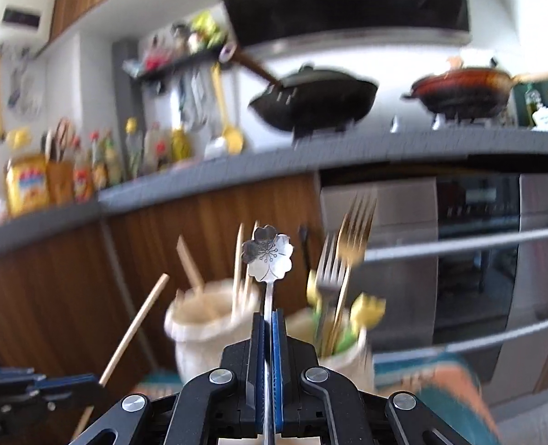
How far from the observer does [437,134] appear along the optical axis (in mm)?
373

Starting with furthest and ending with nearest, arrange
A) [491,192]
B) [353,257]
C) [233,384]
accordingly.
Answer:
[491,192]
[353,257]
[233,384]

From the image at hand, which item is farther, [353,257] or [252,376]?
[353,257]

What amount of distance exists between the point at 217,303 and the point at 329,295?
4.12 inches

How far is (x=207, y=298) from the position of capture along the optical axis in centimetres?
25.4

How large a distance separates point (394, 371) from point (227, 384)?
294 mm

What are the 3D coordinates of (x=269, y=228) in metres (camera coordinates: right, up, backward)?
(-0.002, -0.003, -0.143)

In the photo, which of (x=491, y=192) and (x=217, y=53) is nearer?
(x=491, y=192)

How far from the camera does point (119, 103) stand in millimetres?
1006

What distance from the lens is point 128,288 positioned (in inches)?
23.38

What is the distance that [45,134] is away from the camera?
28.26 inches

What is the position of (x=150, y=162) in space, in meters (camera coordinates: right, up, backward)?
(-0.439, 0.223, -0.928)

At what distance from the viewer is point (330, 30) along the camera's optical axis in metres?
0.824

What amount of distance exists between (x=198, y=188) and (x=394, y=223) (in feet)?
1.109

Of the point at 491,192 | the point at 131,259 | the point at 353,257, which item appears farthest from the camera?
the point at 131,259

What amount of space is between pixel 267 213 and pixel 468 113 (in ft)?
1.941

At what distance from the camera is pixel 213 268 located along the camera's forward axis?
0.530m

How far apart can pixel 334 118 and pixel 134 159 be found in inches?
25.55

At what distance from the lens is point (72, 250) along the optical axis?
0.466 meters

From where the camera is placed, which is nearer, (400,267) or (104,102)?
(400,267)

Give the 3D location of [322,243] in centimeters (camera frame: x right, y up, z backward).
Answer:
(8.2, -3.5, -47.6)

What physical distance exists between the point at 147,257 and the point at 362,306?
0.498 metres

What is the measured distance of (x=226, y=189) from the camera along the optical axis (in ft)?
1.611
